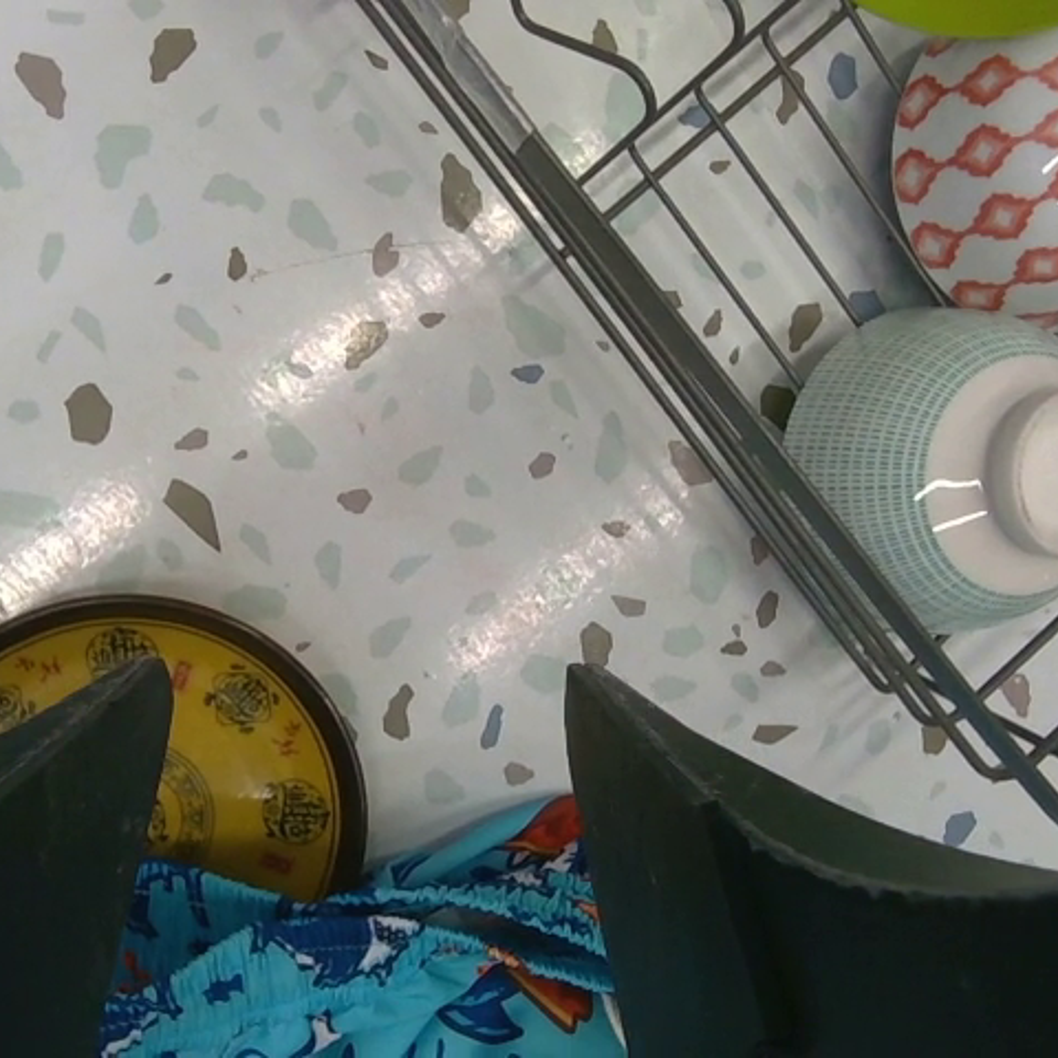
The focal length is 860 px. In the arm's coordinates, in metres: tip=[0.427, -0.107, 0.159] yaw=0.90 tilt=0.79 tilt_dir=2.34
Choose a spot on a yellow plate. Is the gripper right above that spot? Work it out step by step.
Yellow plate: pixel (258, 805)
Spot straight below the gripper: (328, 584)
Gap right in the image ~ -0.024 m
Gap up in the image ~ -0.075 m
Image right, in the arm's axes = (cos(yaw), sin(yaw)) = (cos(0.90), sin(0.90)) = (0.622, 0.783)
Image up, in the arm's axes = (-sin(yaw), cos(yaw)) = (-0.783, 0.622)
Move = gap right * image right + gap up * image up = -0.024 * (0.622, 0.783) + (-0.075) * (-0.783, 0.622) = (0.044, -0.065) m
New position = tip + move = (0.427, -0.107) + (0.044, -0.065) = (0.471, -0.172) m
Distance to move = sqrt(0.044**2 + (-0.065)**2) = 0.078 m
Lined up (within 0.02 m)? 0.078 >= 0.02, so no
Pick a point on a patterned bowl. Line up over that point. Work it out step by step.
Patterned bowl: pixel (944, 430)
Spot straight below the gripper: (328, 584)
Gap right in the image ~ 0.176 m
Gap up in the image ~ 0.049 m
Image right, in the arm's axes = (cos(yaw), sin(yaw)) = (cos(0.90), sin(0.90)) = (0.622, 0.783)
Image up, in the arm's axes = (-sin(yaw), cos(yaw)) = (-0.783, 0.622)
Move = gap right * image right + gap up * image up = 0.176 * (0.622, 0.783) + 0.049 * (-0.783, 0.622) = (0.071, 0.168) m
New position = tip + move = (0.427, -0.107) + (0.071, 0.168) = (0.498, 0.061) m
Distance to move = sqrt(0.071**2 + 0.168**2) = 0.182 m
Already lined up (within 0.02 m)? 0.182 >= 0.02, so no
